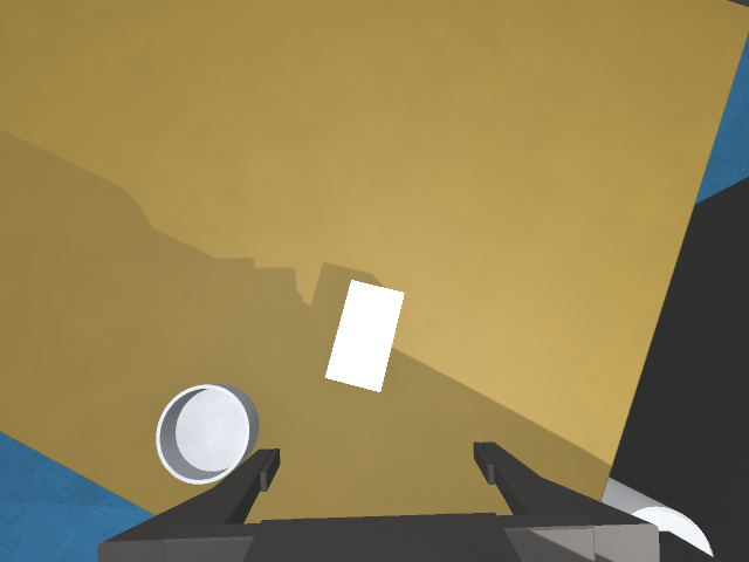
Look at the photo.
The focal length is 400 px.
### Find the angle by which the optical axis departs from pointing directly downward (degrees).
12

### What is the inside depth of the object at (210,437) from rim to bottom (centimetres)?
3

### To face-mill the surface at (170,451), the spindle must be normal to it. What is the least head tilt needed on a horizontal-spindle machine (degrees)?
1

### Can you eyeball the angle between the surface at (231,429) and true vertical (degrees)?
90

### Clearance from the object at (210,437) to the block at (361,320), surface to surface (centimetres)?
9

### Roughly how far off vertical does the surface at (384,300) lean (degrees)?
90

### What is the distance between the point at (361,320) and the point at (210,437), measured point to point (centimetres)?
21

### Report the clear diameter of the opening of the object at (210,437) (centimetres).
8

